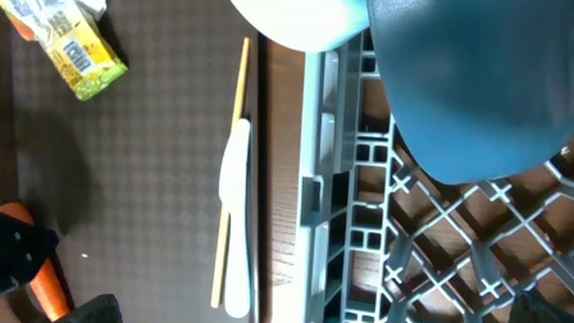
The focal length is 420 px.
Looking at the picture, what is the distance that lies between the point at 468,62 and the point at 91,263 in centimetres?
42.3

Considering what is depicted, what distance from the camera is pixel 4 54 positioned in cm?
45.9

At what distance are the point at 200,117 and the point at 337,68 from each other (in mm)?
156

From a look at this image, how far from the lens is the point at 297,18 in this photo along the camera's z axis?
0.690 ft

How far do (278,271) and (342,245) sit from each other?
0.07m

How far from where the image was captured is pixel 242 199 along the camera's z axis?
0.36 metres

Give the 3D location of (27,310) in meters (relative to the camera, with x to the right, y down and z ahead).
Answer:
(-0.286, 0.165, 0.472)

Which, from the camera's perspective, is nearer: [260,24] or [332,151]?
[260,24]

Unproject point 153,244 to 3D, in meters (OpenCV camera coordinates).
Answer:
(-0.128, 0.080, 0.406)

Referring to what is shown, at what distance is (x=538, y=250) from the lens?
285 mm

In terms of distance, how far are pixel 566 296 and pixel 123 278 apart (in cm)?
39.1

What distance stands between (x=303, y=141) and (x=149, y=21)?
0.757 ft

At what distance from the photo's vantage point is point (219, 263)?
377 millimetres

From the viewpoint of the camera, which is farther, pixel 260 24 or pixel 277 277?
pixel 277 277

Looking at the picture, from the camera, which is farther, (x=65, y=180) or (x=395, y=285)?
(x=65, y=180)

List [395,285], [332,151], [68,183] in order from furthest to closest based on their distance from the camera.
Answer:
[68,183]
[395,285]
[332,151]

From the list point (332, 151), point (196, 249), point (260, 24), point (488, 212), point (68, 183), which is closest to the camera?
point (260, 24)

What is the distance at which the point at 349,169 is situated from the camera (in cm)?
31.0

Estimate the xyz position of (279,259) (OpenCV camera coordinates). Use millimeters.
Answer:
(-6, 85, 360)

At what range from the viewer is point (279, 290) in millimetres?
362

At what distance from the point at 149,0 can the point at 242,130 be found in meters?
0.15

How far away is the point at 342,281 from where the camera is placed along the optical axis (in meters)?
0.33

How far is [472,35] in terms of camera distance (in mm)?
123
